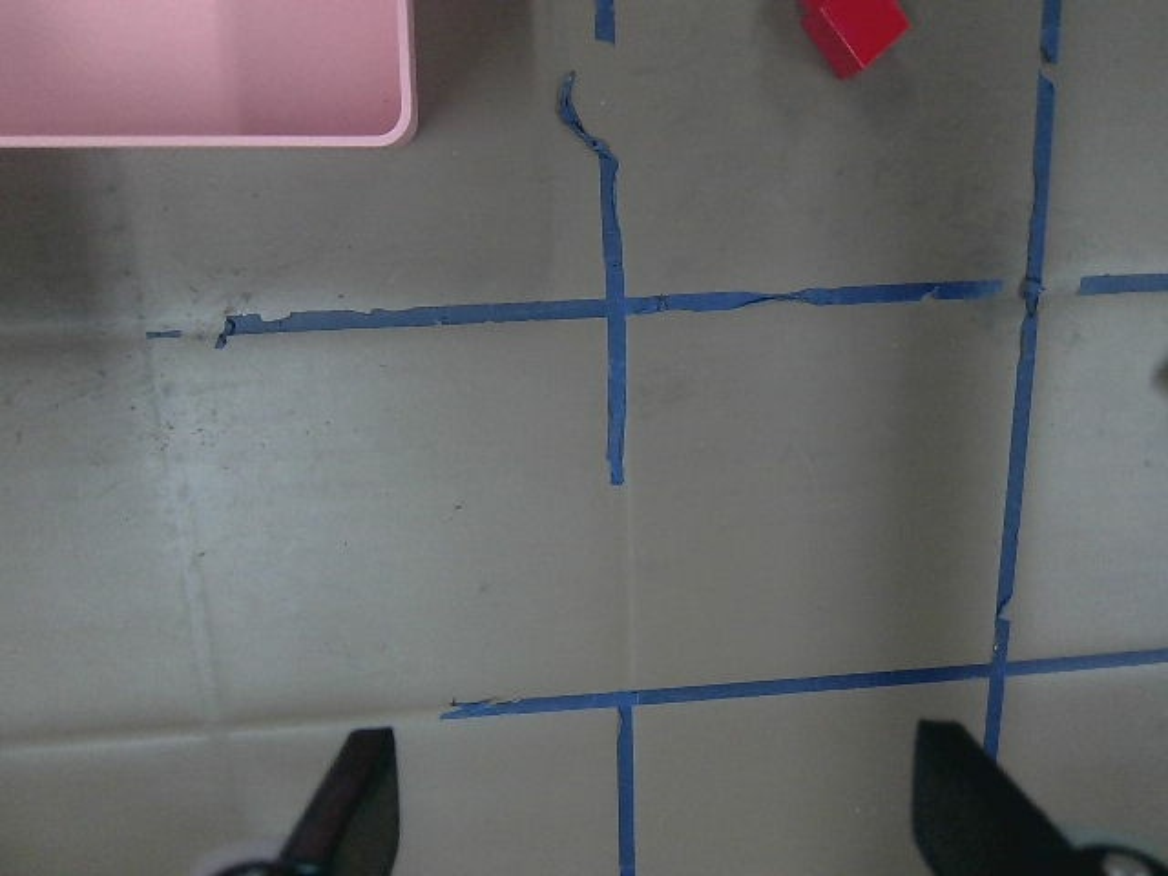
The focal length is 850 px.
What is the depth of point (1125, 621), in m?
0.537
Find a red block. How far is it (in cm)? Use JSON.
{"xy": [853, 31], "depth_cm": 41.9}
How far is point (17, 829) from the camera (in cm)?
51.3
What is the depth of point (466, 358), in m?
0.468
